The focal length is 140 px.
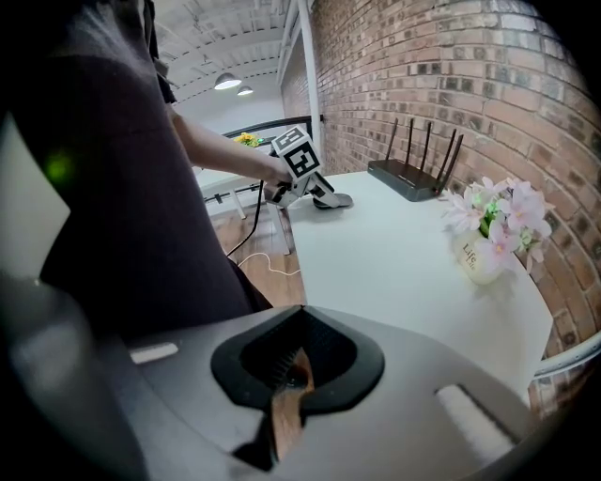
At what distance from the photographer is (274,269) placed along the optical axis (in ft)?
3.753

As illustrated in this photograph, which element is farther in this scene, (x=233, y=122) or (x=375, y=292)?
(x=233, y=122)

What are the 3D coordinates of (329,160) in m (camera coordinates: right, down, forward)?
(0.301, -0.943, 1.614)

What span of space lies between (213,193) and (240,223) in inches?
39.07

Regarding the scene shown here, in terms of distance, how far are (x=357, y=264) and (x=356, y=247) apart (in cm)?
4.0

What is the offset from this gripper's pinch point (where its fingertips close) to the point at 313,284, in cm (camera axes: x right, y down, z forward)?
(2.1, 2.6, 12.3)

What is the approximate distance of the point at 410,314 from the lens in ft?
0.554

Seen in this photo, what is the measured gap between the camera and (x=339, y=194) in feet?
1.192

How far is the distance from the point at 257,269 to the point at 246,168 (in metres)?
1.040

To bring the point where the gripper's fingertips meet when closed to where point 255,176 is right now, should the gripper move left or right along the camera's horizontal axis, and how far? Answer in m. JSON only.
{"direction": "left", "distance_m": 0.092}

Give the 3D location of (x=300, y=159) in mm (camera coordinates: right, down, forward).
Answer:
(-8, -137, 233)

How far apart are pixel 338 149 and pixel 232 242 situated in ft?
4.810

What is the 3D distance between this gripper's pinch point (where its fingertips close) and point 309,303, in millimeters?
113

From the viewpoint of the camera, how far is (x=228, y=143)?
219mm

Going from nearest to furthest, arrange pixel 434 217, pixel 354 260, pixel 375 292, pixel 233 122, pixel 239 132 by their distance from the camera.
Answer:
pixel 375 292
pixel 354 260
pixel 434 217
pixel 239 132
pixel 233 122

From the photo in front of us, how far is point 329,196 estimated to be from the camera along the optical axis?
31.5 cm

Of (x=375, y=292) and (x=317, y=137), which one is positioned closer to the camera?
(x=375, y=292)

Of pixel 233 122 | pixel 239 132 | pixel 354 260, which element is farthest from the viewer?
pixel 233 122

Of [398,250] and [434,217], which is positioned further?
[434,217]

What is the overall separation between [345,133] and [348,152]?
6.75 inches

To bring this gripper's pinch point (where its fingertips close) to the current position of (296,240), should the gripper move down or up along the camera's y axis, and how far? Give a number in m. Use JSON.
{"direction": "up", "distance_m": 0.044}

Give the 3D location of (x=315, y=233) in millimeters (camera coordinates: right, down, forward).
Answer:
(23, -7, 312)

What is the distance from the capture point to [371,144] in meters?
0.777

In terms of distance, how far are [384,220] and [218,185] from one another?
2.606ft

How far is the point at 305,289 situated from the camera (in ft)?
0.738

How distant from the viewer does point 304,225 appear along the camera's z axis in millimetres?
332

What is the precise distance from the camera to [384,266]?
0.233 m
